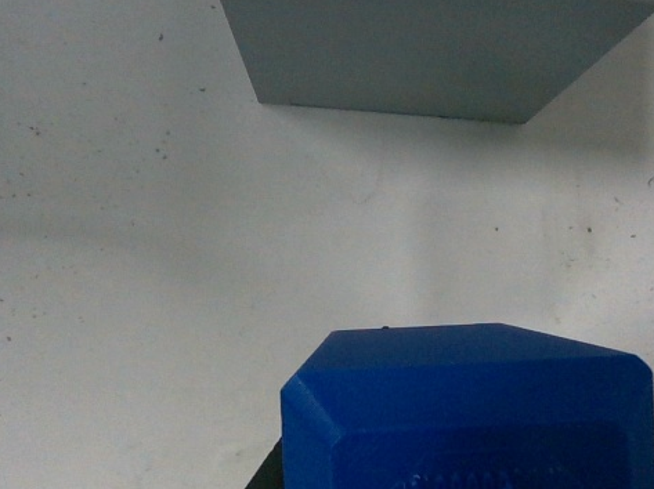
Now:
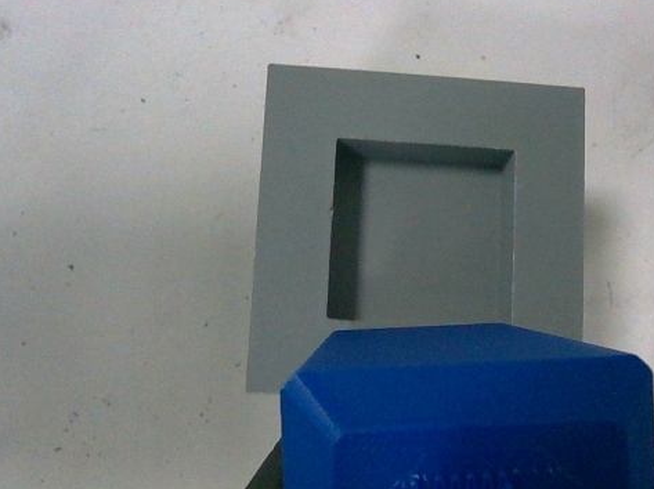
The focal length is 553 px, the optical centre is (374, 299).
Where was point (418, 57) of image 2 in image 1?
out of view
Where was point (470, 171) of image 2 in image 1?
out of view
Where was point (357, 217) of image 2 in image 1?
out of view
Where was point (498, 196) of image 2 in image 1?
out of view
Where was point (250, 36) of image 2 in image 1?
out of view
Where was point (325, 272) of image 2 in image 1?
out of view
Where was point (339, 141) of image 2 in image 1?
out of view
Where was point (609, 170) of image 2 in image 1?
out of view
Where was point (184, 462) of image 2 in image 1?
[139, 207]
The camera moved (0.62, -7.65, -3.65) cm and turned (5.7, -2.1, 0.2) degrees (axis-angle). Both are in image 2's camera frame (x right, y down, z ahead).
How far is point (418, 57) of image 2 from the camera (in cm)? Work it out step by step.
Same point in image 1: out of view, so can't triangulate
Estimated depth ≈ 24.1 cm
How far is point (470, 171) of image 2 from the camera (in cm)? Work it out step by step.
Same point in image 1: out of view, so can't triangulate
Estimated depth ≈ 16.5 cm
